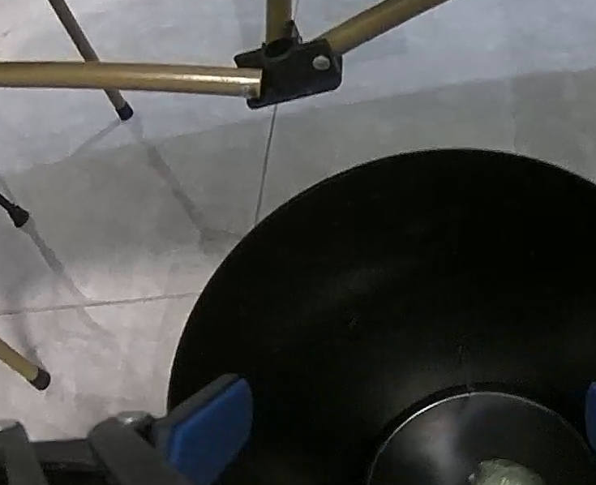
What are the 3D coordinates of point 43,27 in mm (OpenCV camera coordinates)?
(-607, -482, 1245)

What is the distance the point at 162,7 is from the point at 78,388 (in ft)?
2.444

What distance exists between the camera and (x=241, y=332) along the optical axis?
0.284 m

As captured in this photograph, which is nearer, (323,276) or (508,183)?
(508,183)

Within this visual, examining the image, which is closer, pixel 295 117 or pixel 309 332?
pixel 309 332

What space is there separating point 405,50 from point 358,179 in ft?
1.769

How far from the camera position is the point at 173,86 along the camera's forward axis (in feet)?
0.923

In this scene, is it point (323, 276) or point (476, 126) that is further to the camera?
point (476, 126)

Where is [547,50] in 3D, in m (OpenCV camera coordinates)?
(0.304, -0.243, 0.681)

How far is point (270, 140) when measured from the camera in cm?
73.3

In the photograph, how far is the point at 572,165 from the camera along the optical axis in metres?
0.569

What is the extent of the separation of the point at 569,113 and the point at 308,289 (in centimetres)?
45.2

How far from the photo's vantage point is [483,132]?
63.4cm

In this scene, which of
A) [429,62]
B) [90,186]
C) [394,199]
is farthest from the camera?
[90,186]

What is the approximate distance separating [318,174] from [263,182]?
0.065 metres

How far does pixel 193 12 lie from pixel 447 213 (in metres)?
0.858

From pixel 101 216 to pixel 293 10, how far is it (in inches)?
17.08

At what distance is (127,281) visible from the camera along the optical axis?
2.222ft

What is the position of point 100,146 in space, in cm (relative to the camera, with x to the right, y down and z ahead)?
(-29.5, -13.8, 85.2)

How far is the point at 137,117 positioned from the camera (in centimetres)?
86.4

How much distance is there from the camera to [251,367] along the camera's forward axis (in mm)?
291

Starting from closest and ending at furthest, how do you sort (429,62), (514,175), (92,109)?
(514,175)
(429,62)
(92,109)

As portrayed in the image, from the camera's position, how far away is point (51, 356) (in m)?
0.652
